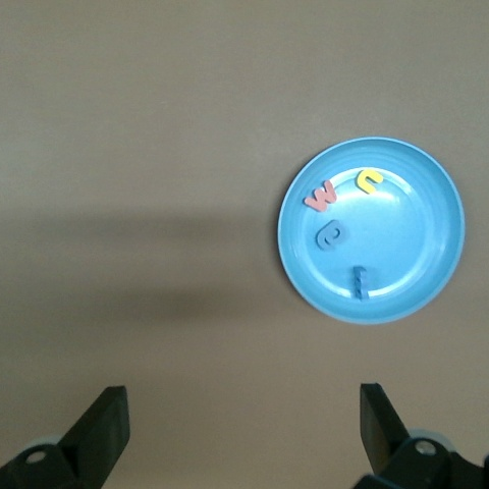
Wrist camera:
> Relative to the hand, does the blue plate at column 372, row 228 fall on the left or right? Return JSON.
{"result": "right"}
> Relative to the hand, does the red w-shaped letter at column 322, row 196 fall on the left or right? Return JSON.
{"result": "right"}
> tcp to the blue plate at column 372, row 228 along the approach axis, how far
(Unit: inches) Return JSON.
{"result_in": 10.9}
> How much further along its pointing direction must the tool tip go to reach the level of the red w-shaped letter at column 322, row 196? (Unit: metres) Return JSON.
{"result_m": 0.269}
